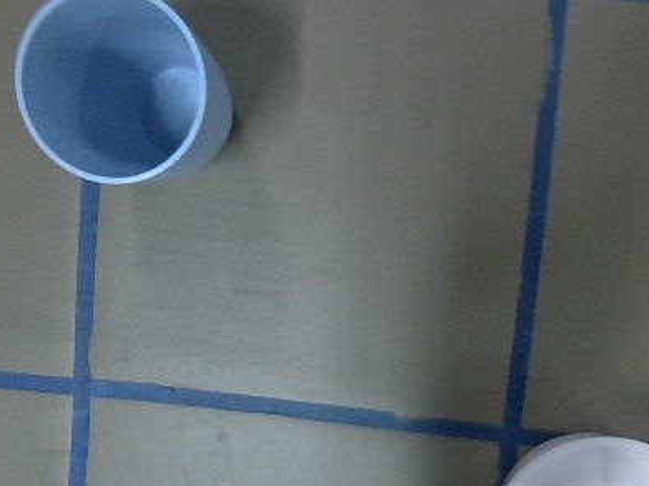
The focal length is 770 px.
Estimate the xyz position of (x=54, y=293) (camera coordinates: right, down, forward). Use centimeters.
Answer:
(-15.1, 2.9, 43.9)

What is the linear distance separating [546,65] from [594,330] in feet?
0.47

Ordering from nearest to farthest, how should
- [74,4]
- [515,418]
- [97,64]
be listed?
[74,4], [97,64], [515,418]

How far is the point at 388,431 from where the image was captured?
42.3 cm

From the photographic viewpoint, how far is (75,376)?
44.0 centimetres

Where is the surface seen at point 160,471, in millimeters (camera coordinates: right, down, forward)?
(-94, 131, 437)

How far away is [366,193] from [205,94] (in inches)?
4.60

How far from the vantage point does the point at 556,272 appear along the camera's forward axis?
16.20 inches

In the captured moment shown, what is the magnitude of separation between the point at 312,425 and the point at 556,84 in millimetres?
227

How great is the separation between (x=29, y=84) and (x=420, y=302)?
0.22 meters

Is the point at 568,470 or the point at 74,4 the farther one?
the point at 568,470

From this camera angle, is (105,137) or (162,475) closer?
(105,137)

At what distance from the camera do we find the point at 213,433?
433 mm

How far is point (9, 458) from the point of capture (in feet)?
1.46

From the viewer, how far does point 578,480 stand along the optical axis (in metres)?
0.41

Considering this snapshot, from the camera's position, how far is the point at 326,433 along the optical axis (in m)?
0.43

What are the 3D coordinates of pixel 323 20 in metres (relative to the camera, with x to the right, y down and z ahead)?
(0.000, -0.117, 0.420)

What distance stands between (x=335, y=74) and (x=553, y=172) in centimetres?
12.7

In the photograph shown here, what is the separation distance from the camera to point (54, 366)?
1.445 ft

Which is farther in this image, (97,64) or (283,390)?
(283,390)

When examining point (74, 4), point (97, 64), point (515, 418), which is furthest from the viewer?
point (515, 418)

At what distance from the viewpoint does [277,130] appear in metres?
0.42

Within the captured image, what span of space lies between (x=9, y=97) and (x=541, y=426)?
0.34m
